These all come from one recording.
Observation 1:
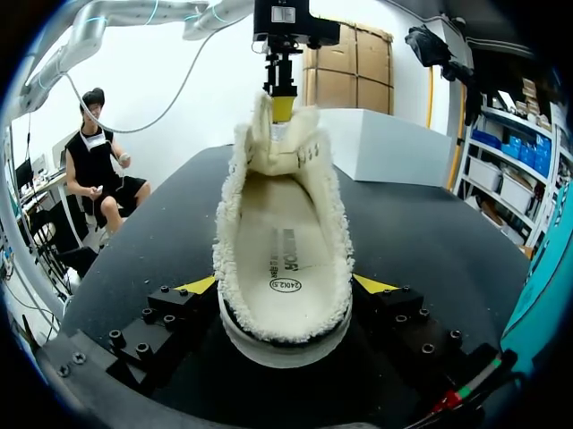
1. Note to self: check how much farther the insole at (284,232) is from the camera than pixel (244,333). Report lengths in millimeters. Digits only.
83
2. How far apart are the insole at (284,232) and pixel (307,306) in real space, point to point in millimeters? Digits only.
71
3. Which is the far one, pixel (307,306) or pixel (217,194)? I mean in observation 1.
pixel (217,194)
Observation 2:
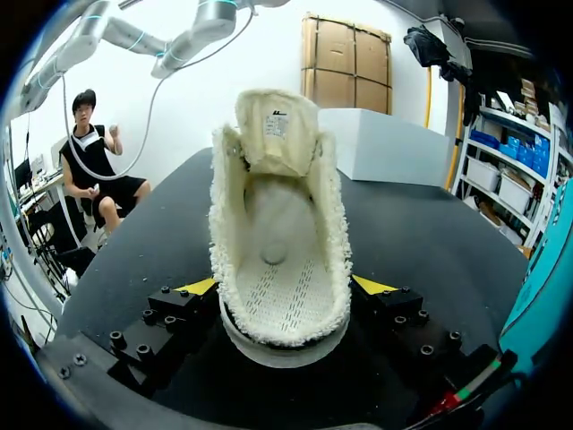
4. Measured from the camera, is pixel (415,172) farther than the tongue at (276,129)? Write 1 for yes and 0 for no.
1
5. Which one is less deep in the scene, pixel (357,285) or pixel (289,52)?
pixel (357,285)
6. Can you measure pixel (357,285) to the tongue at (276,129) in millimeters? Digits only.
144
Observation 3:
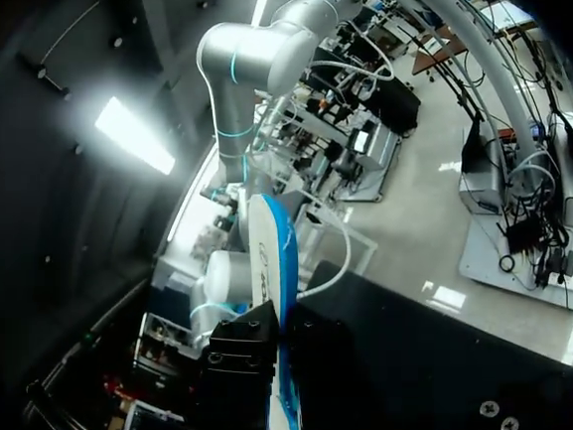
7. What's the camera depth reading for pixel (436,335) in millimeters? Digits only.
238
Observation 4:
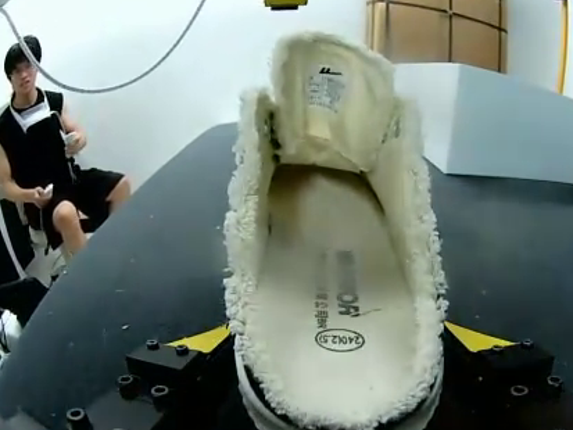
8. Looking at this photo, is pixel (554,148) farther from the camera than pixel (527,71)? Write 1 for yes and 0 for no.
0
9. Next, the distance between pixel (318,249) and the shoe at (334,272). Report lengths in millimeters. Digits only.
20
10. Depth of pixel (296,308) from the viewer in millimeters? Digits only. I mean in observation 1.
83
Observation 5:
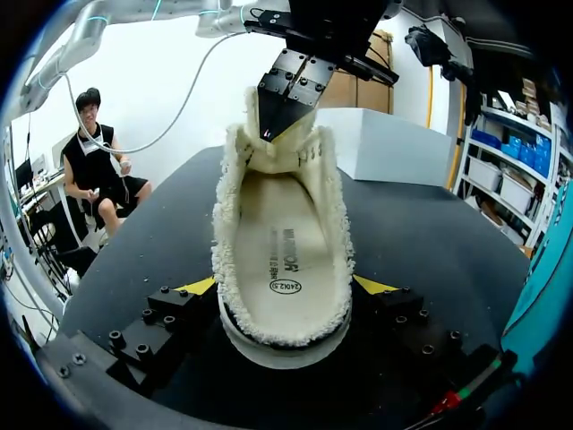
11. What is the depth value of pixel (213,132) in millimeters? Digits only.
1364
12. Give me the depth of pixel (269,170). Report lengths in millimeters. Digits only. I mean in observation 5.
197
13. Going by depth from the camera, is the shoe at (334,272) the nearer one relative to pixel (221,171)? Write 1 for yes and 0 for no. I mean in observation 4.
1
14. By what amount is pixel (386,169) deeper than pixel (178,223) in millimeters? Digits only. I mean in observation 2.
155
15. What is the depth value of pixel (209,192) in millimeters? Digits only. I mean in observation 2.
276
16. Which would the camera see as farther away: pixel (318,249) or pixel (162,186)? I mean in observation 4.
pixel (162,186)
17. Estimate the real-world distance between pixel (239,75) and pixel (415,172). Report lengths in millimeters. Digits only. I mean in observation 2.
1435
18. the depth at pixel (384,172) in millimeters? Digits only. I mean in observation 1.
351
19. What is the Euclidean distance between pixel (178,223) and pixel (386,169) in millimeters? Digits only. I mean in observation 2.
384
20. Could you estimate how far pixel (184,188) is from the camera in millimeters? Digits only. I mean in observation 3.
5720
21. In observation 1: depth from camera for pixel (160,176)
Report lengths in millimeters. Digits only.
1454
